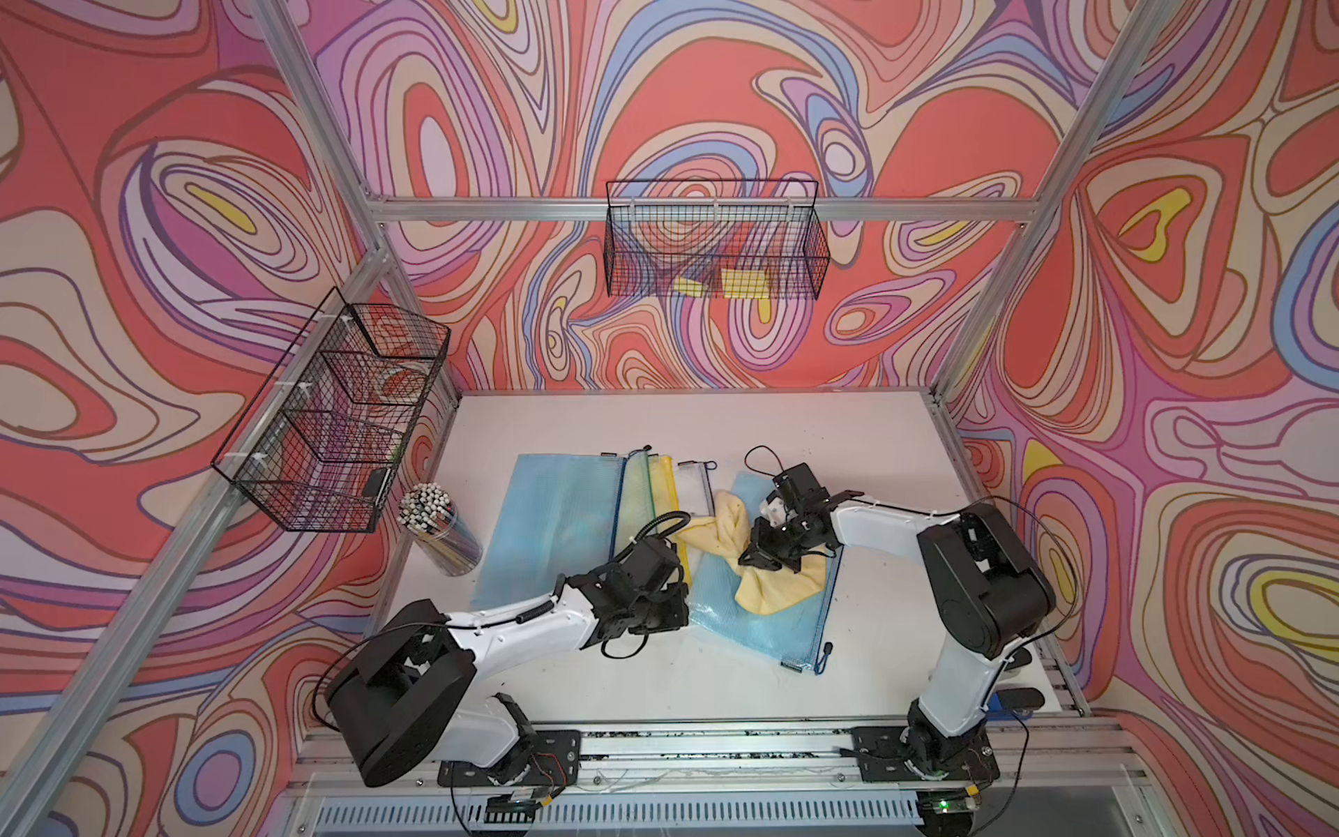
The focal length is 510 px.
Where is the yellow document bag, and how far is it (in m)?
(663, 485), 1.052 m
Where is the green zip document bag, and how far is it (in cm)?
(636, 508), 101.2 cm
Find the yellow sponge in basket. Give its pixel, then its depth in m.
(747, 279), 0.930 m
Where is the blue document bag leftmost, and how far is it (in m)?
(554, 519), 1.013 m
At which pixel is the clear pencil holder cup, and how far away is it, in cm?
(428, 513), 80.9 cm
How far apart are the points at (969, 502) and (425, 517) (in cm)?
102.2
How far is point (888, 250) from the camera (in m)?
1.01
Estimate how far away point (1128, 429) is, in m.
0.75
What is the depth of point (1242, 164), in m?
0.60
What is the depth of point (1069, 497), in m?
0.87
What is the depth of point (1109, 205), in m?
0.80
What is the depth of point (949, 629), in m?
0.54
